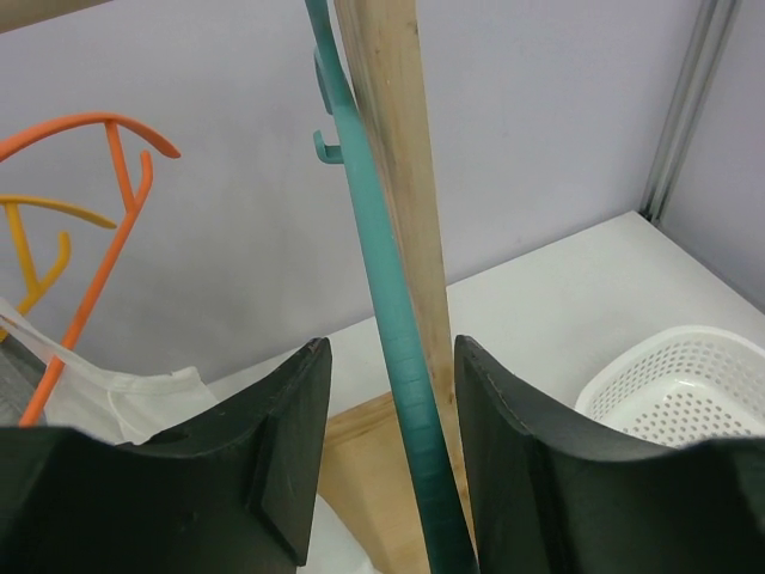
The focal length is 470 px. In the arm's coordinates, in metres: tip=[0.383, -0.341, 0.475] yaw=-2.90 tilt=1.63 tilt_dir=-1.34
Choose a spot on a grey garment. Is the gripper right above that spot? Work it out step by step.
Grey garment: pixel (22, 370)
Spot straight below the gripper: (391, 347)
Gap right in the picture ≈ -0.235 m
Gap up in the picture ≈ 0.063 m (as if seen from straight overhead; perspective puts the point's pixel below the landing spot)
Picture right, in the arm's axes = (cos(yaw), sin(yaw)) = (cos(-2.90), sin(-2.90)) = (-0.971, -0.239)
Picture up, in the arm's axes = (-sin(yaw), cos(yaw)) = (0.239, -0.971)
Move = gap right * picture right + gap up * picture up = -0.235 * (-0.971, -0.239) + 0.063 * (0.239, -0.971) = (0.243, -0.005) m
Goal = tip + move = (0.383, -0.341) + (0.243, -0.005) = (0.626, -0.346) m
Length of the move = sqrt(0.243^2 + (-0.005)^2) = 0.243 m
Lined up (within 0.02 m)? 0.243 >= 0.02, so no
